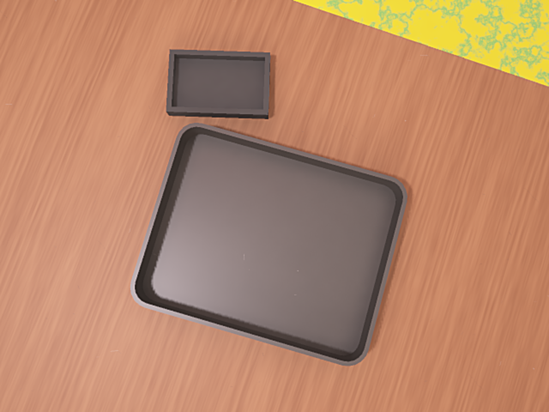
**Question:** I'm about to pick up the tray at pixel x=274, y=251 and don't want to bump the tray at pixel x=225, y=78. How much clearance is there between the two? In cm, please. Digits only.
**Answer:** 1.2

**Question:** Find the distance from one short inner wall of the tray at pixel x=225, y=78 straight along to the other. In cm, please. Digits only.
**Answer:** 7.4

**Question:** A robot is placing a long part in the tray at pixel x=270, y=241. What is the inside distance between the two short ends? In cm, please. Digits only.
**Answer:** 17.6

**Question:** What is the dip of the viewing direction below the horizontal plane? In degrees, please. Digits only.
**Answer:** 84

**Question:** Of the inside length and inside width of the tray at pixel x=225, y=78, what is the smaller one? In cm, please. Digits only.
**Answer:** 4.4

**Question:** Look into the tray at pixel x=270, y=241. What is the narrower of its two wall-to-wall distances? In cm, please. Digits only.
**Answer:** 13.9

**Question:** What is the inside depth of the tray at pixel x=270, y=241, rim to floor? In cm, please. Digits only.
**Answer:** 2.2

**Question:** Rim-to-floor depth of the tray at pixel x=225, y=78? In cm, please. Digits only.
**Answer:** 0.8

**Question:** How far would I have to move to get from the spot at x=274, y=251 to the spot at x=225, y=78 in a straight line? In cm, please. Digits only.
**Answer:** 14.7

